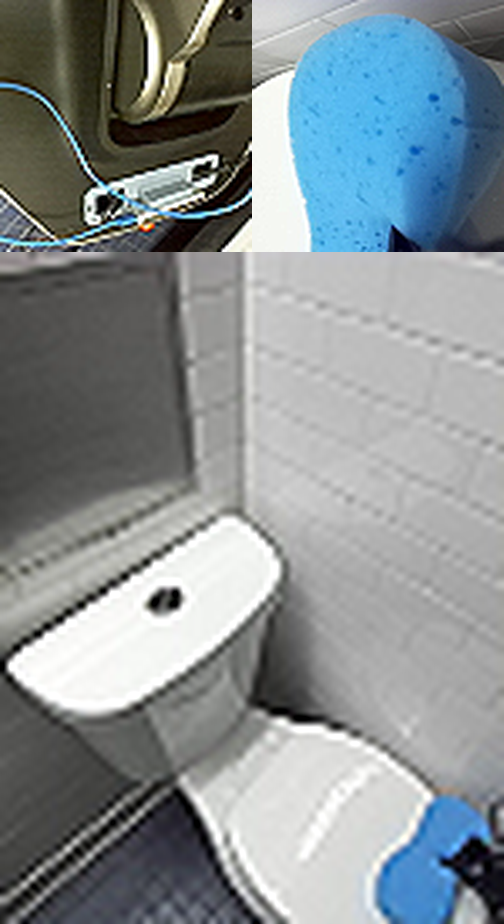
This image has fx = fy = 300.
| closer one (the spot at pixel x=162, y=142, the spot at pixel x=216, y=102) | The spot at pixel x=216, y=102. |
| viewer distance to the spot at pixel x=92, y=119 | 30 centimeters. |
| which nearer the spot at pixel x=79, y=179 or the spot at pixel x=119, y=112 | The spot at pixel x=119, y=112. |
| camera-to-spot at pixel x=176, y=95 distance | 26 centimeters. |
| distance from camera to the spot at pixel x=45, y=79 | 28 centimeters. |
